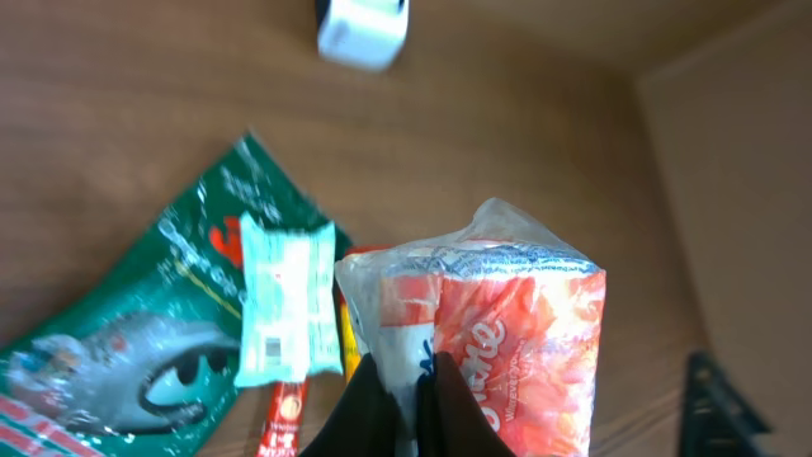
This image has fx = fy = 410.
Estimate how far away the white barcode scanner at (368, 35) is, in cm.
42.9
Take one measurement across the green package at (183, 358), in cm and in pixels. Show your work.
Physical size: about 12.3 cm
Edges: (109, 274), (228, 409)
Size in pixels = sqrt((228 - 109)^2 + (409 - 274)^2) = 180 px
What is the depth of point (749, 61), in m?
0.766
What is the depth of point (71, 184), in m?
0.286
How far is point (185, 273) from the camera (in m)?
0.295
